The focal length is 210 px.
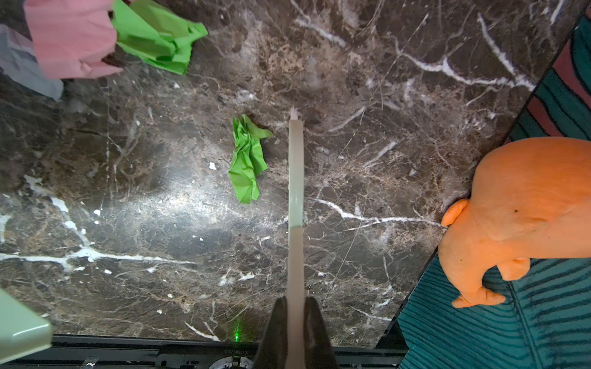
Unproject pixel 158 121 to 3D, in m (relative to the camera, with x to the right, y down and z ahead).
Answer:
(-0.116, -0.057, 0.178)

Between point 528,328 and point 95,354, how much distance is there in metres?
0.527

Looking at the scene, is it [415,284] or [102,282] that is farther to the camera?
[415,284]

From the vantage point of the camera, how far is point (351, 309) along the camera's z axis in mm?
311

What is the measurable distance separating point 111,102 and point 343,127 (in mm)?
203

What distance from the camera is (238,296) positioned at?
263 millimetres

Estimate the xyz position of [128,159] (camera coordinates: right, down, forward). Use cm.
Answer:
(-14.7, -2.7, 18.5)

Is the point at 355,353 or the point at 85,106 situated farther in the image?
the point at 355,353

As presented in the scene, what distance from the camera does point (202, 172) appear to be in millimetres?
201

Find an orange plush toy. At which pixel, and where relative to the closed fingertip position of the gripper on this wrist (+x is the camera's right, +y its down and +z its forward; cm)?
(518, 208), offset (22.7, -3.6, 11.3)

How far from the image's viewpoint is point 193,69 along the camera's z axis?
0.170 metres

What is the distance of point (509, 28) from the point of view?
205mm

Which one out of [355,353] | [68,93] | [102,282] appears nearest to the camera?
[68,93]

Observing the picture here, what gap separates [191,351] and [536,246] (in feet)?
1.365

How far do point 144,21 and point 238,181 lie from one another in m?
0.119

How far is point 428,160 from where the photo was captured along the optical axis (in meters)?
0.243

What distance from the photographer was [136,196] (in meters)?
0.197

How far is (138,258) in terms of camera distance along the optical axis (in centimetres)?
22.0
